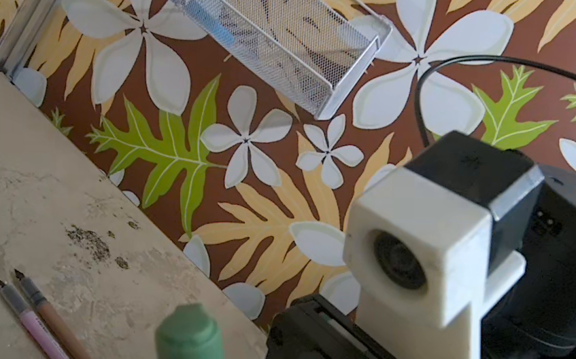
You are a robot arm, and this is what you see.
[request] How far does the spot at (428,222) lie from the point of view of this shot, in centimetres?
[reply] It's roughly 12 centimetres from the lens.
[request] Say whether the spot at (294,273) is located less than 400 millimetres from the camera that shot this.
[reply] No.
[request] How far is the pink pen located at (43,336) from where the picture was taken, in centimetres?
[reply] Its depth is about 36 centimetres.
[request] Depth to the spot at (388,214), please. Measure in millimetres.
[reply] Maybe 119 millimetres.
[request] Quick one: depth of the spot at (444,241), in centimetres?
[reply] Close to 11 centimetres.
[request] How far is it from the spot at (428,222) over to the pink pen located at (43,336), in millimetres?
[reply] They're about 358 millimetres apart.
